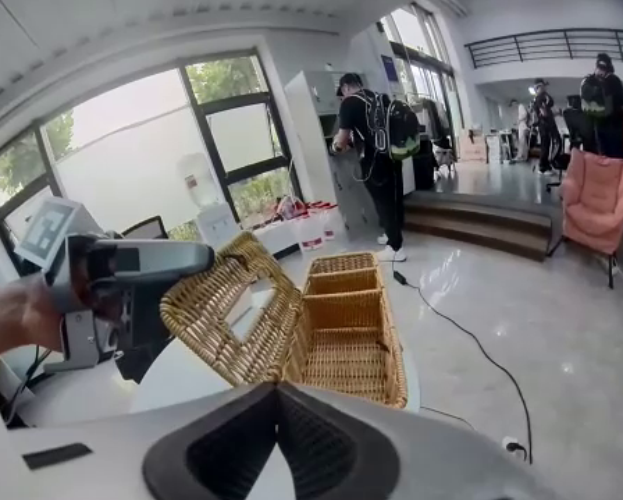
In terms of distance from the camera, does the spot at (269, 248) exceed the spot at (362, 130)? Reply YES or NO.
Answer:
YES
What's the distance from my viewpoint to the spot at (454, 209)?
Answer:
2.09 m
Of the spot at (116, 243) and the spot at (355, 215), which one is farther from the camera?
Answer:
The spot at (355, 215)
